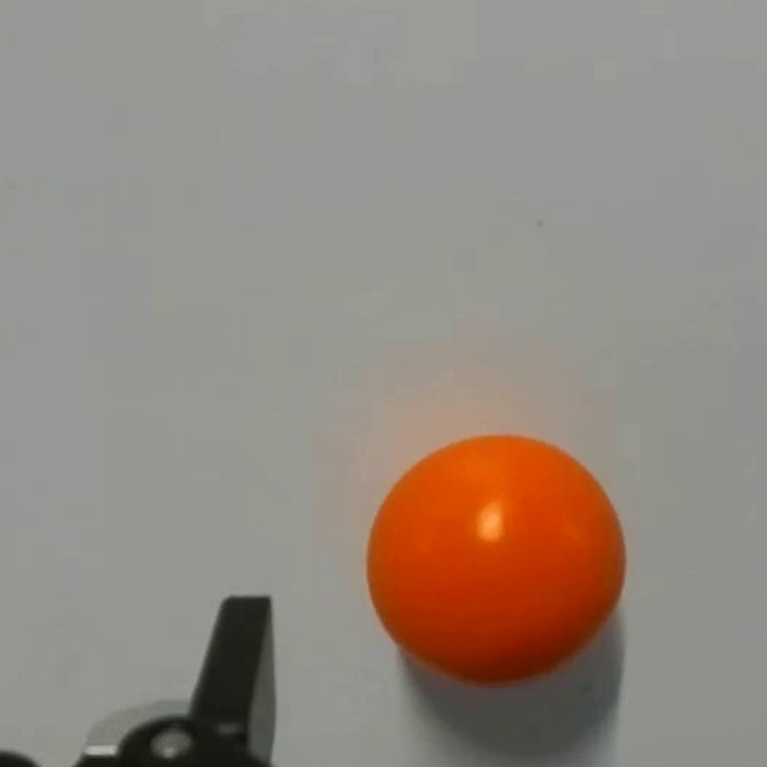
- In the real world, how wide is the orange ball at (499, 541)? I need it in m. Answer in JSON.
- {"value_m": 0.049}
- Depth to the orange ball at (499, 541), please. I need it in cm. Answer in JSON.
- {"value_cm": 19.6}
